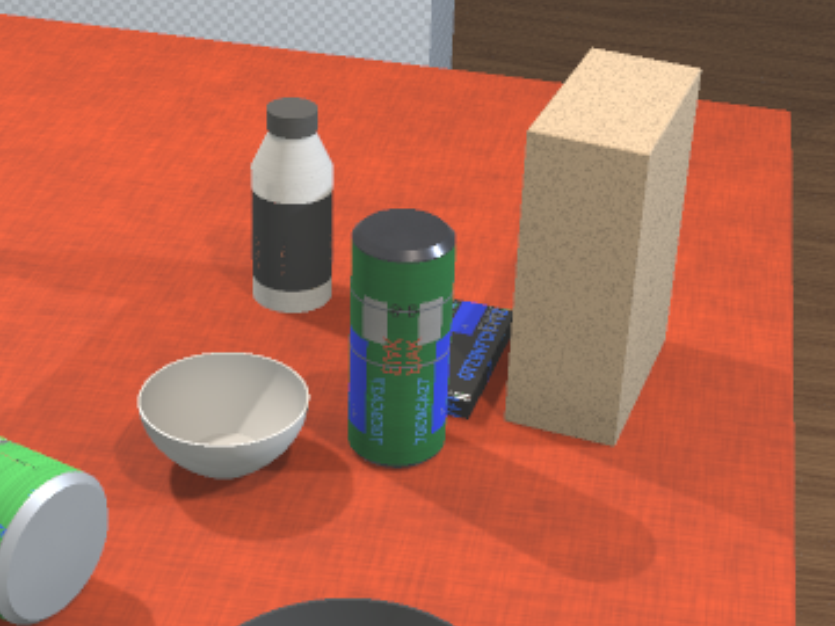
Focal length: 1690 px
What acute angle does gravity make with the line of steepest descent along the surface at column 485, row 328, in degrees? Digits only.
90
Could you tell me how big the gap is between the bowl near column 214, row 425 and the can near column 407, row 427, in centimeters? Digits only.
2.2
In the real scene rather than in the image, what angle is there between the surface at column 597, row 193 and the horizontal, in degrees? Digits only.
90
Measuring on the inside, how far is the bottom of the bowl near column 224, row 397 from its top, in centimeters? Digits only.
3.7
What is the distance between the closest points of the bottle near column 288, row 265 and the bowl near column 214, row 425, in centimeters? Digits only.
10.8
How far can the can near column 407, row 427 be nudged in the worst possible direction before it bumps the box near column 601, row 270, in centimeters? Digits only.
3.8
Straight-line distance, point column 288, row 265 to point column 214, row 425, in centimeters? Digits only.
13.5
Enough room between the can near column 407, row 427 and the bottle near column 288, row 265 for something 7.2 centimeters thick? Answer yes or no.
Yes.
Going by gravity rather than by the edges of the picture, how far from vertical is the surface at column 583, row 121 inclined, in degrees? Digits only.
90
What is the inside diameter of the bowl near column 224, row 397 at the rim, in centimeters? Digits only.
8.5
